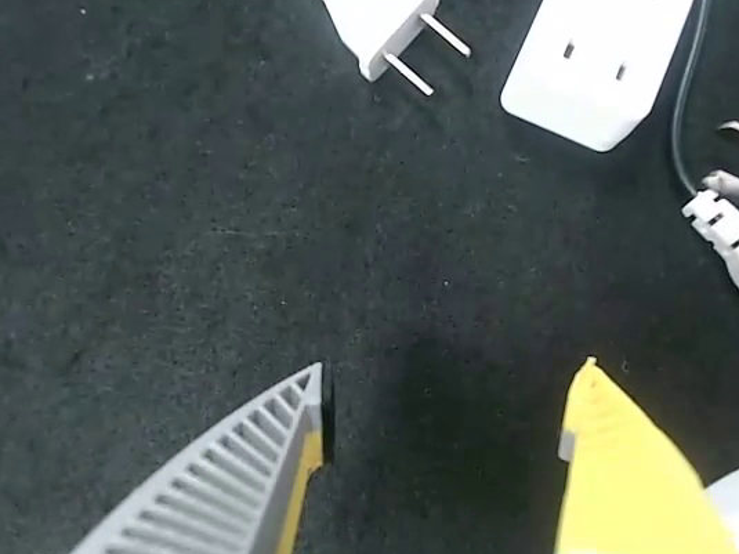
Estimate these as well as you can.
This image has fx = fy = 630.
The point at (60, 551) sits 15 cm from the camera.
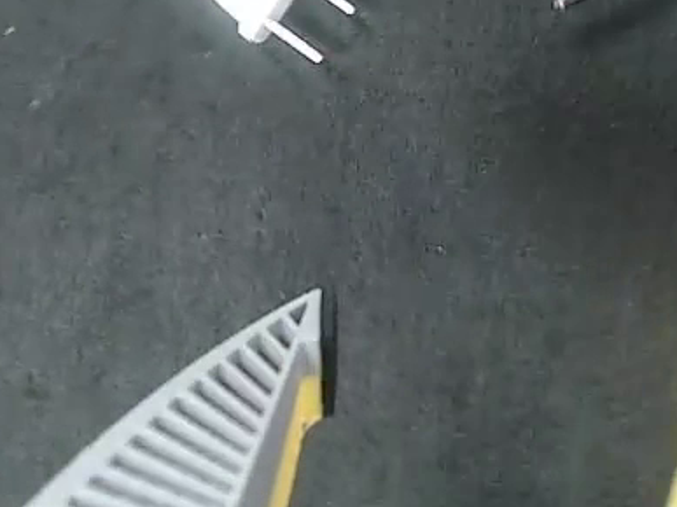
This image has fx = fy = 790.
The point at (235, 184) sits 19 cm from the camera.
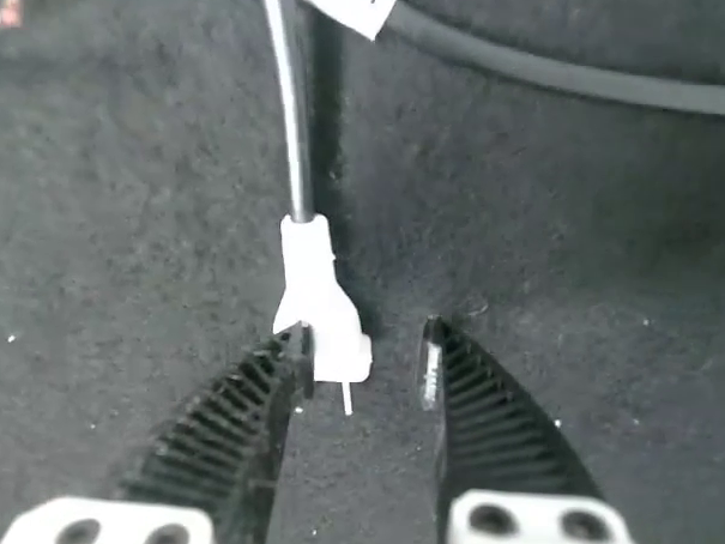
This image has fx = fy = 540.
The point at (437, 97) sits 10 cm from the camera.
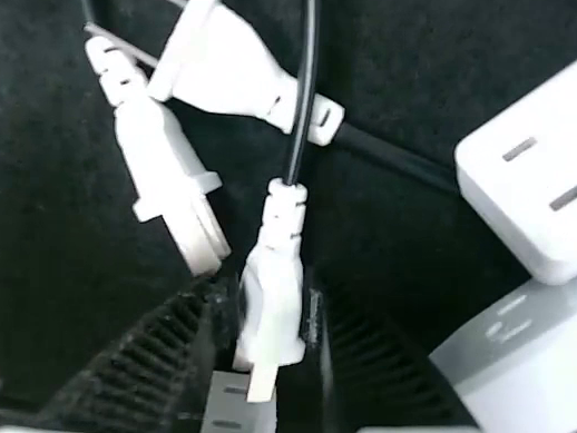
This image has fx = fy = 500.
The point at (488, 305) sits 13 cm from the camera.
